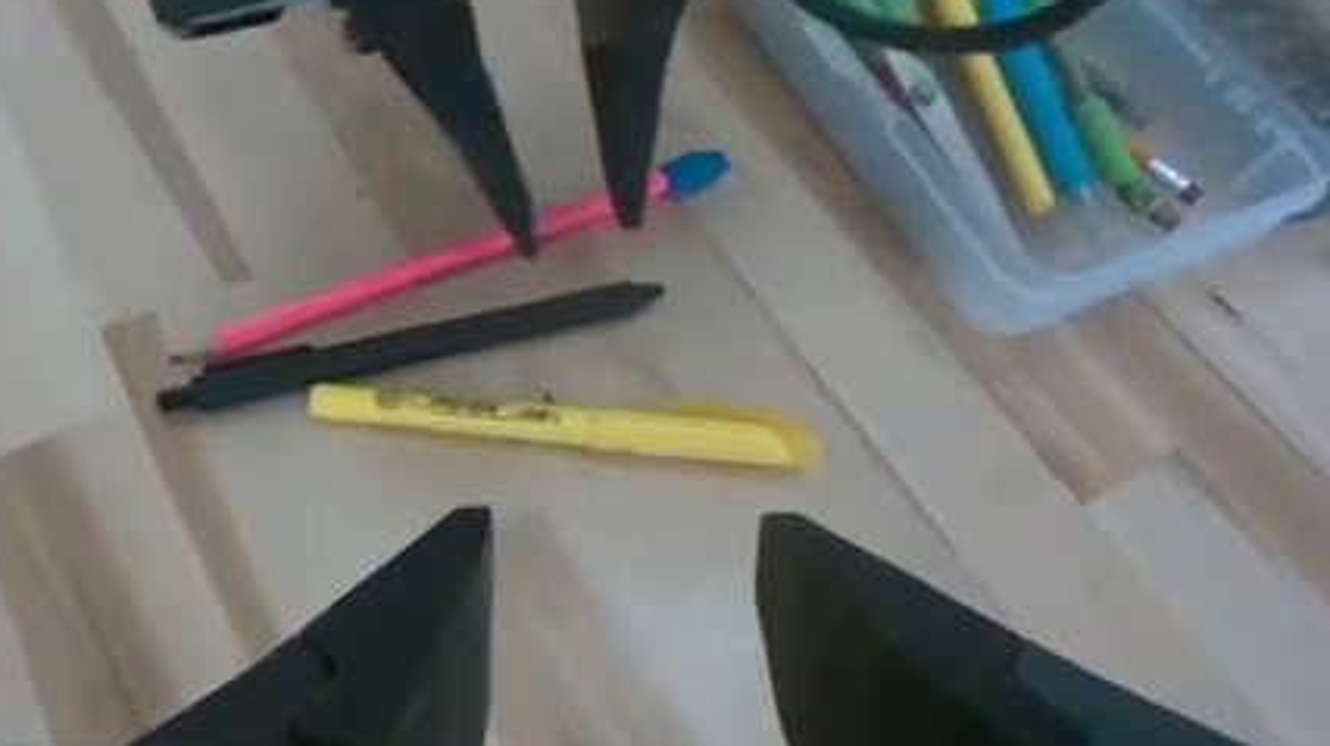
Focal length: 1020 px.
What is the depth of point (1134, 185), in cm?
33.6
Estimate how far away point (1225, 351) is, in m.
0.326
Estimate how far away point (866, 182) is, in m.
0.338
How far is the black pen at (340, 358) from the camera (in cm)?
28.5
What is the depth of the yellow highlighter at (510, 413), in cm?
27.3
